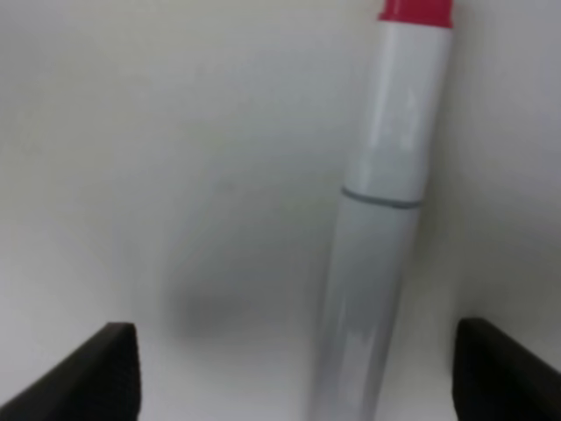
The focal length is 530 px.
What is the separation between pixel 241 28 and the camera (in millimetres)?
114

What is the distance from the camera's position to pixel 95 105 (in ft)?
0.403

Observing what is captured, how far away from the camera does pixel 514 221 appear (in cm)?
12.1

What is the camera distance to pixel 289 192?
0.125 m

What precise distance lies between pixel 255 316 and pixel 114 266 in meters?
0.038

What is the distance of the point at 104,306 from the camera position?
0.139 metres

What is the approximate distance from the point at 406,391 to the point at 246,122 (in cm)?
8.0

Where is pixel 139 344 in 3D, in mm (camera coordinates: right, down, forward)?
(-37, 34, 141)

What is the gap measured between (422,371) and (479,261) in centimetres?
3.3

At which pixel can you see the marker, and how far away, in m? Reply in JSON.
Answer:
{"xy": [377, 264], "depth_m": 0.119}

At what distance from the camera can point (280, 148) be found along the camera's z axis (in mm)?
121

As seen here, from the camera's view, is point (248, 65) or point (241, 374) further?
point (241, 374)

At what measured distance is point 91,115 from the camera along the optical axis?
0.123m

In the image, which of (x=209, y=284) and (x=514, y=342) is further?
(x=209, y=284)

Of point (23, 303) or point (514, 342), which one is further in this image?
point (23, 303)

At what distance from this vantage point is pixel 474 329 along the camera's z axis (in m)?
0.111

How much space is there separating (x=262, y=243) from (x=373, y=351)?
3.7cm

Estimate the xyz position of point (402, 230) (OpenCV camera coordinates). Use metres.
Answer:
(0.027, 0.003, 0.116)
